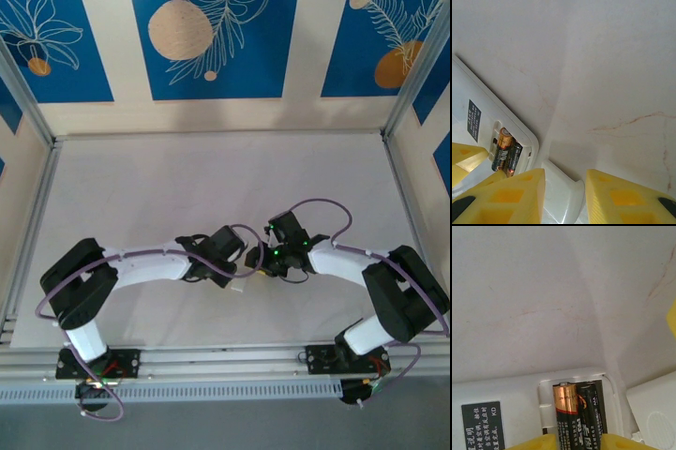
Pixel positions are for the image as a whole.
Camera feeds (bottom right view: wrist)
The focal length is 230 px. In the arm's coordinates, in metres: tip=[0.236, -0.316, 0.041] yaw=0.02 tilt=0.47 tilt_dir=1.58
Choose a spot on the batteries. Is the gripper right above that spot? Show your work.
Batteries: pixel (579, 425)
Going straight down, the gripper lands at: (578, 442)
Error right in the image ~ 0.001 m
Error up in the image ~ 0.007 m
Image right, in the arm's axes = (cos(yaw), sin(yaw)) = (cos(0.02), sin(0.02)) = (1.000, 0.020)
Image up, in the arm's axes = (-sin(yaw), cos(yaw)) = (-0.020, 1.000)
Move = error right * image right + error up * image up = 0.001 * (1.000, 0.020) + 0.007 * (-0.020, 1.000) = (0.001, 0.007) m
Target = tip + move = (0.236, -0.316) + (0.001, 0.007) = (0.237, -0.309) m
Length of the move = sqrt(0.001**2 + 0.007**2) = 0.007 m
Lined up (within 0.02 m)? 0.007 < 0.02, so yes
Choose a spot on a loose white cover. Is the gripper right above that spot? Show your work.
Loose white cover: pixel (672, 416)
Going straight down, the gripper lands at: (578, 442)
Error right in the image ~ 0.046 m
Error up in the image ~ 0.007 m
Image right, in the arm's axes = (cos(yaw), sin(yaw)) = (cos(0.02), sin(0.02)) = (1.000, 0.020)
Image up, in the arm's axes = (-sin(yaw), cos(yaw)) = (-0.020, 1.000)
Move = error right * image right + error up * image up = 0.046 * (1.000, 0.020) + 0.007 * (-0.020, 1.000) = (0.046, 0.008) m
Target = tip + move = (0.236, -0.316) + (0.046, 0.008) = (0.282, -0.308) m
Length of the move = sqrt(0.046**2 + 0.008**2) = 0.047 m
Lined up (within 0.02 m)? 0.047 >= 0.02, so no
